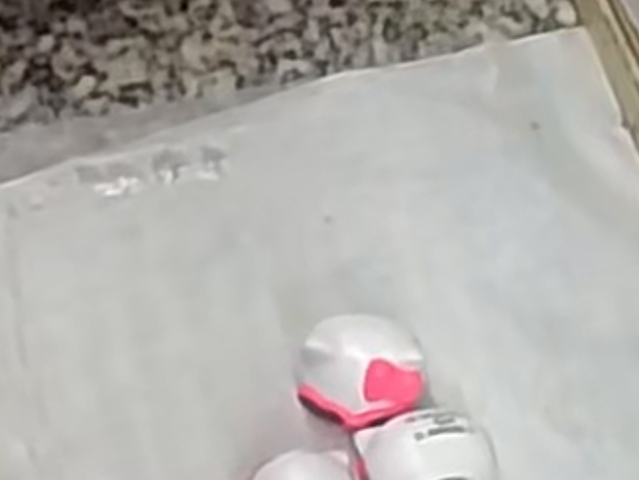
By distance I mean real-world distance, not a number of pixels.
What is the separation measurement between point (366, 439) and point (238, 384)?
0.098 feet

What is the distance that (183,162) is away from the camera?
0.305 m

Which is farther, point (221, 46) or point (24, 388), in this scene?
point (221, 46)

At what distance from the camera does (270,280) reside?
302 mm

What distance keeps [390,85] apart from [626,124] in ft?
0.182

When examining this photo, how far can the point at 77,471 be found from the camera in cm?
28.5

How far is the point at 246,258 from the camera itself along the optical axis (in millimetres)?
302

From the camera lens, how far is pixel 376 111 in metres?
0.309

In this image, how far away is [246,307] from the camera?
29.9cm

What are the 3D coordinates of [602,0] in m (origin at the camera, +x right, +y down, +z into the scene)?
(0.065, -0.055, 0.319)

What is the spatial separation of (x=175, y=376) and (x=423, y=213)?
6.3cm

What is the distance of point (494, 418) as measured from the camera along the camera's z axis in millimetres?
294

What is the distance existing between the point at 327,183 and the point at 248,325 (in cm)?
3.5

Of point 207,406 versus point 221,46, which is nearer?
point 207,406

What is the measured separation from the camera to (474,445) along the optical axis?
0.893 feet

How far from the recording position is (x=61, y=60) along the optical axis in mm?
326

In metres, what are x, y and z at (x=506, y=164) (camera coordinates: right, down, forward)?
(0.041, -0.017, 0.309)

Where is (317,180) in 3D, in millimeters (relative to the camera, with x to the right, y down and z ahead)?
(0, -13, 307)

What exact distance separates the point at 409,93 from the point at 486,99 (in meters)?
0.017

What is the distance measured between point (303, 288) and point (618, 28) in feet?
0.302
